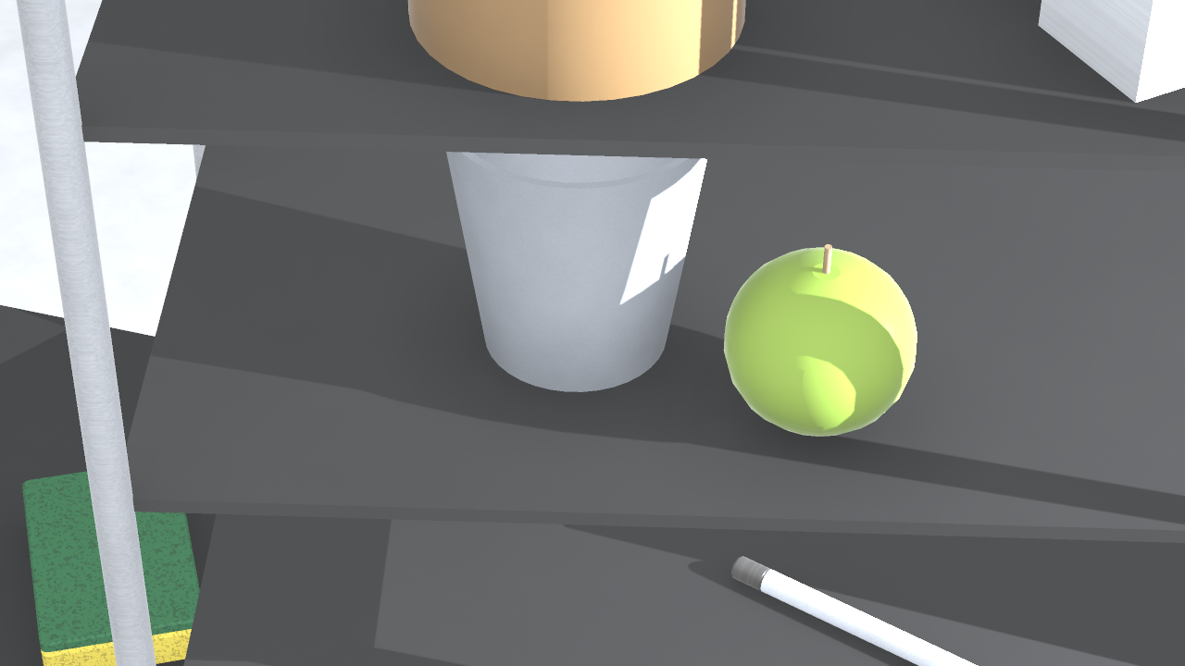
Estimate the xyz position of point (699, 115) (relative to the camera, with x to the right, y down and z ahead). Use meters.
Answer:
(0.031, -0.064, 0.745)

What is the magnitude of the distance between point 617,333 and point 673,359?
0.038 metres

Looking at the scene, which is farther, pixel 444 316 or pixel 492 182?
pixel 444 316

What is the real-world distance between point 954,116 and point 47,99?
261 millimetres

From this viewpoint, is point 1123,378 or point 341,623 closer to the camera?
point 1123,378

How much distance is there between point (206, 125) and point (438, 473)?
0.159m

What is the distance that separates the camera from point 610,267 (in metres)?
0.831

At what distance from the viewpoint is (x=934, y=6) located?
0.794m

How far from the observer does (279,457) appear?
2.772 feet

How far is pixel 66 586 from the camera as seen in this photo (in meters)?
1.181

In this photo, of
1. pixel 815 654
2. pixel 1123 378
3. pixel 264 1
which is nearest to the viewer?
pixel 264 1

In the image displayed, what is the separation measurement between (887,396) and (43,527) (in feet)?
1.725

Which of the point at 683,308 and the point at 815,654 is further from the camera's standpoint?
the point at 815,654

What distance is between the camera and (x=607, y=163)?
894mm

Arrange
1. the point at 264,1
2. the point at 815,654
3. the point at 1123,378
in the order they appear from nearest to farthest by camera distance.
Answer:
the point at 264,1 → the point at 1123,378 → the point at 815,654

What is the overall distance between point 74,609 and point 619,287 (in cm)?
43.6

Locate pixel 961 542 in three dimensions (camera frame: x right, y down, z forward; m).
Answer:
(0.149, 0.085, 1.029)

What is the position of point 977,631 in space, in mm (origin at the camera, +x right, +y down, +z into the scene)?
(149, 116, 990)

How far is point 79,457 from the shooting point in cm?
129.0

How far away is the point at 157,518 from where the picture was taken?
1.218 metres

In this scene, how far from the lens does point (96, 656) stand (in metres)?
1.164

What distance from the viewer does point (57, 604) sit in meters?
1.172

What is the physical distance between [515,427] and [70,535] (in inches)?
16.49
